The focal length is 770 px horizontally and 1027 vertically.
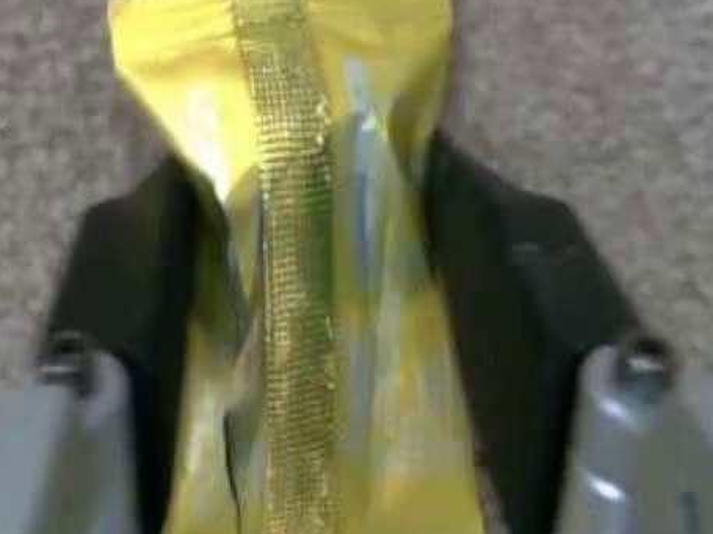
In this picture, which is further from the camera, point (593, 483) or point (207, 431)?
point (207, 431)

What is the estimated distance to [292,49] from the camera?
0.11m

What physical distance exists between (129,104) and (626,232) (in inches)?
3.75

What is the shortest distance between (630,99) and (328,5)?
6.6 centimetres

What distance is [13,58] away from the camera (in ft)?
0.42

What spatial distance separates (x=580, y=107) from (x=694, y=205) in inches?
1.09

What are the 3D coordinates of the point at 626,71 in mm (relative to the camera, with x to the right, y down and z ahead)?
(50, -28, 151)

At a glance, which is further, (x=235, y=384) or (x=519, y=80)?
(x=519, y=80)

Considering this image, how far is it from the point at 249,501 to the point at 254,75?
0.159 feet

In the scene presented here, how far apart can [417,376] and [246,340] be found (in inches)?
1.08

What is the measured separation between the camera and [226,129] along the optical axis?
0.365 ft

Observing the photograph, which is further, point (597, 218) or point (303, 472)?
point (597, 218)

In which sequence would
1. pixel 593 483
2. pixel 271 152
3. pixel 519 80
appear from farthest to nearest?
pixel 519 80 → pixel 271 152 → pixel 593 483

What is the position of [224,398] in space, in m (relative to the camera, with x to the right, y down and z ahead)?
(-0.020, 0.015, 0.117)

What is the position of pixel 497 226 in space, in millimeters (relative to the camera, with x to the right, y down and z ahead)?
(18, -4, 103)

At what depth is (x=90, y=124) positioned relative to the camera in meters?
0.13

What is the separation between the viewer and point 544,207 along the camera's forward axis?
106 millimetres

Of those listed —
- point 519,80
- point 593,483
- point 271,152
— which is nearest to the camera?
point 593,483

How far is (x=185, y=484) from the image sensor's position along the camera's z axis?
118 millimetres

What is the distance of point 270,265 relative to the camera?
11.3 centimetres

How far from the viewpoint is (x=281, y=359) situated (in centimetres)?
11.5

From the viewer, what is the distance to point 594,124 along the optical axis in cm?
15.1
